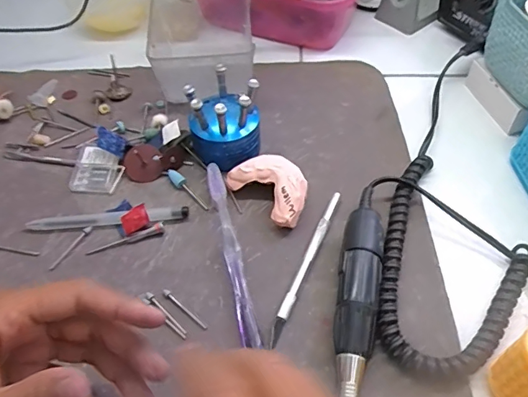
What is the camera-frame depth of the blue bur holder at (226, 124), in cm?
37.9
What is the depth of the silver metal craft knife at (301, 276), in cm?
33.4
